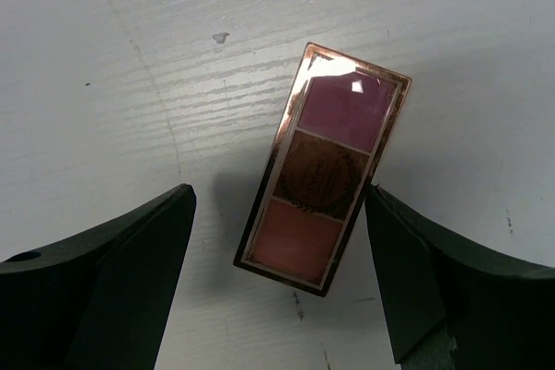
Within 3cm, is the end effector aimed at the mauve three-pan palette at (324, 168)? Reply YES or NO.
YES

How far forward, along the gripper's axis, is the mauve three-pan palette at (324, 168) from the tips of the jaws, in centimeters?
1.4cm

